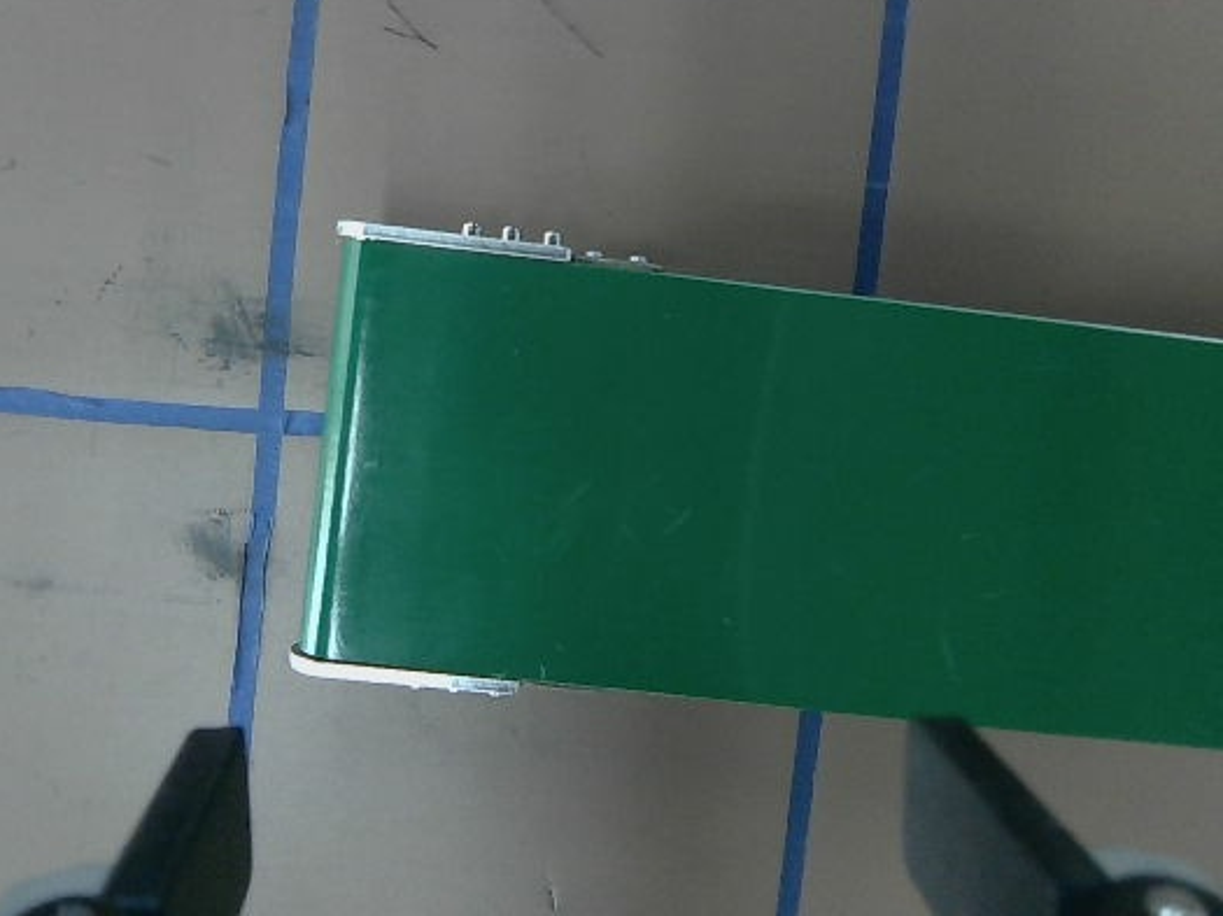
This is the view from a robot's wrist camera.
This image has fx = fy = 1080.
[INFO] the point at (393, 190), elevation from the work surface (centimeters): 0
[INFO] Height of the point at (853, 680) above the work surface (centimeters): 7
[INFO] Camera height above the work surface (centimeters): 45
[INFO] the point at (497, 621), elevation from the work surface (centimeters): 7
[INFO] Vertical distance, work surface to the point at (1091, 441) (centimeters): 7
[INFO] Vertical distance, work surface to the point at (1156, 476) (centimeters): 7
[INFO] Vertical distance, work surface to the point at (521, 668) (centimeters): 7
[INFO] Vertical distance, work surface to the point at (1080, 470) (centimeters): 7
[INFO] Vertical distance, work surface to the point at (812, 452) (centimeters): 7
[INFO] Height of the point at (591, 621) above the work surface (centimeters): 7
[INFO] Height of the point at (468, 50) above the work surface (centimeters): 0
